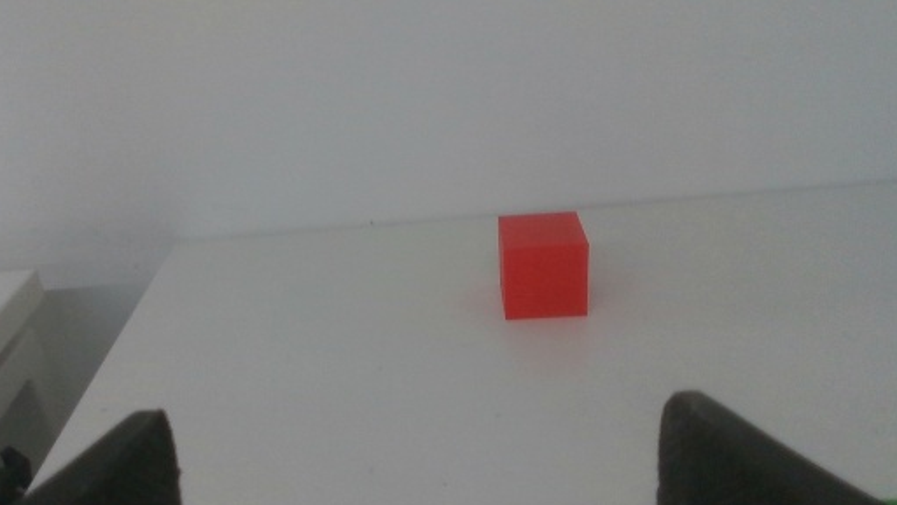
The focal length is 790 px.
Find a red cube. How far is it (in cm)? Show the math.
Position in the image: (542, 240)
Endpoints: (500, 267), (586, 263)
Size in the image = sqrt((586 - 500)**2 + (267 - 263)**2) = 86 px
True size ~ 5.4 cm
Depth = focal length * true size / size in the image = 790 * 5.4 / 86 = 49.6 cm
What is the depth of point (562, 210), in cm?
67.2
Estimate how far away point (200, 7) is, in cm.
60.2
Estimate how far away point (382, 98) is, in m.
0.63
